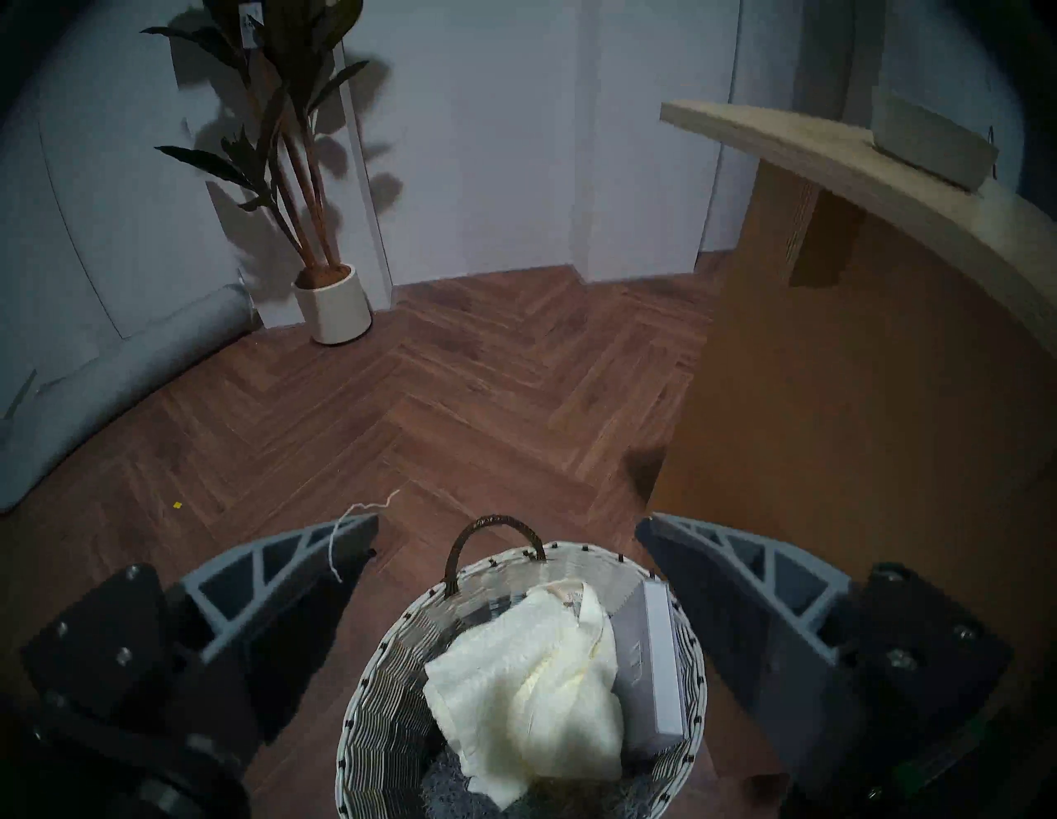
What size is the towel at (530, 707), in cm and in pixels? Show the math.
Real span ≈ 17.4 cm
Edges: (505, 612), (548, 776)
Span in the image = √((548 − 505)² + (776 − 612)²) = 170 px
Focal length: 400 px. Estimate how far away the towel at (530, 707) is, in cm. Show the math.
Depth = focal length × real span / span in the image = 400 × 17.4 / 170 = 40.9 cm
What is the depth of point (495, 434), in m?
1.041
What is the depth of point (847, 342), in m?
0.273
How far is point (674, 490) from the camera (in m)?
0.611
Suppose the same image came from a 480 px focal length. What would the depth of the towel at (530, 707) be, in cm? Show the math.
Depth = focal length × real span / span in the image = 480 × 17.4 / 170 = 49.1 cm
